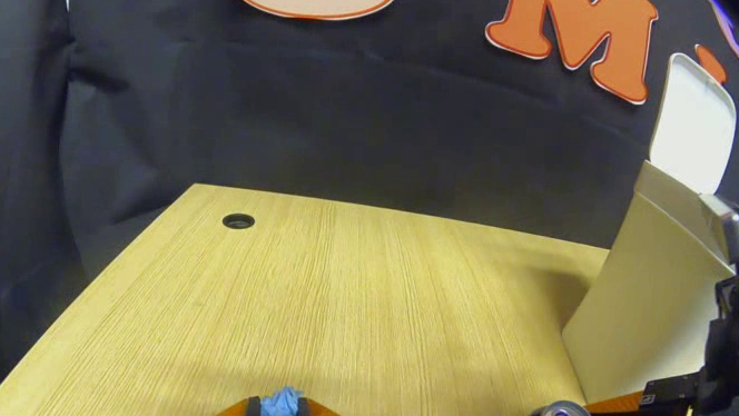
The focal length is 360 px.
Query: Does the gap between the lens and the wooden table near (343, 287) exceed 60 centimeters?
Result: no
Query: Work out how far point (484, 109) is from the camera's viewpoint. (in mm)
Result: Point (484, 109) sits about 560 millimeters away.
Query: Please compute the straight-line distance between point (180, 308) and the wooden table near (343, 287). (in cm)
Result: I'd say 20.8 centimeters.
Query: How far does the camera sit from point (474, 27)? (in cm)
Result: I'd estimate 47.4 centimeters.
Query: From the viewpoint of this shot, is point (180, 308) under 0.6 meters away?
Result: yes
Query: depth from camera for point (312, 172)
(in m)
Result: 0.622 meters from the camera.
